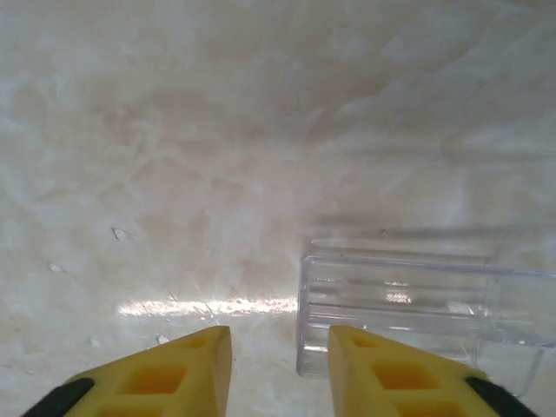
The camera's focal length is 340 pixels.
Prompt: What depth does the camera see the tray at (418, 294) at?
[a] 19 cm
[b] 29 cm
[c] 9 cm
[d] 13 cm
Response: a

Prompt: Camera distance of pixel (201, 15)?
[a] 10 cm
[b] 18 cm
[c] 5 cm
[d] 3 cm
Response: b

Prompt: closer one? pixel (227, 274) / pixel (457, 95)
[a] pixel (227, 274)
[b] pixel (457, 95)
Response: b

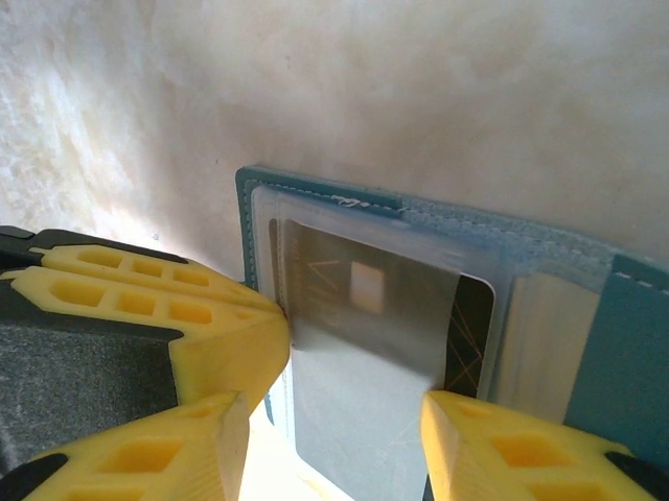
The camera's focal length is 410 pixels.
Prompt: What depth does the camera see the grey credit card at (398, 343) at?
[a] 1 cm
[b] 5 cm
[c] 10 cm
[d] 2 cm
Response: c

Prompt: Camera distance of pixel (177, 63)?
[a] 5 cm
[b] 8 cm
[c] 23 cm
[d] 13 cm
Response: d

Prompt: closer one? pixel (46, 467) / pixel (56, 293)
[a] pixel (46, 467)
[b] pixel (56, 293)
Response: a

